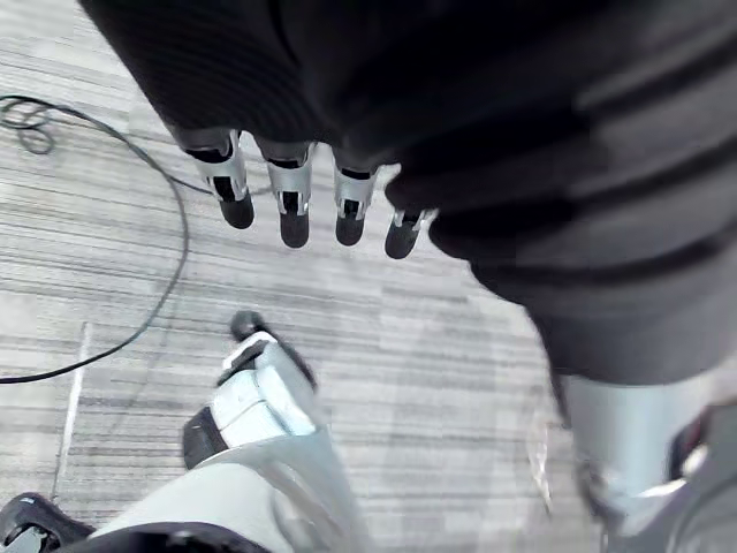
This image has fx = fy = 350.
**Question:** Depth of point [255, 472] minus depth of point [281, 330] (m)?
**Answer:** about -0.41 m

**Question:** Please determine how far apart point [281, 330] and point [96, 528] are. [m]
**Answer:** about 0.35 m

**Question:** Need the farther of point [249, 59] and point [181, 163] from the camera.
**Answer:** point [181, 163]

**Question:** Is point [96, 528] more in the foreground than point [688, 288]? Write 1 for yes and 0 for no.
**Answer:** 0

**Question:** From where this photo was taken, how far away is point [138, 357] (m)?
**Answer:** about 0.52 m

